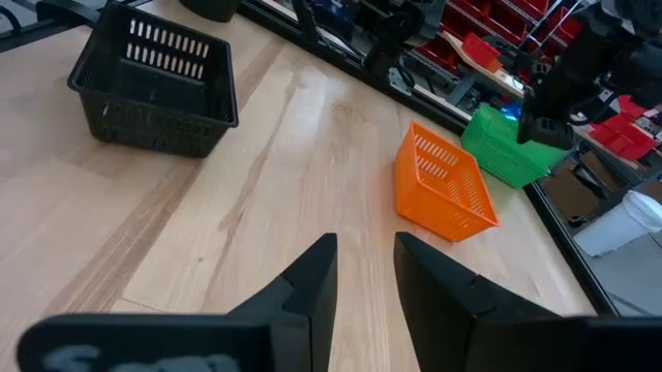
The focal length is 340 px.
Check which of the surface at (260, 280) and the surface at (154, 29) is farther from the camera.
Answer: the surface at (154, 29)
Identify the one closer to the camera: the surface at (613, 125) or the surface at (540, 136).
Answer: the surface at (540, 136)
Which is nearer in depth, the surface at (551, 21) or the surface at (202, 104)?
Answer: the surface at (202, 104)
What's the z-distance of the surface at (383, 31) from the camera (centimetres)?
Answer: 60.1 centimetres
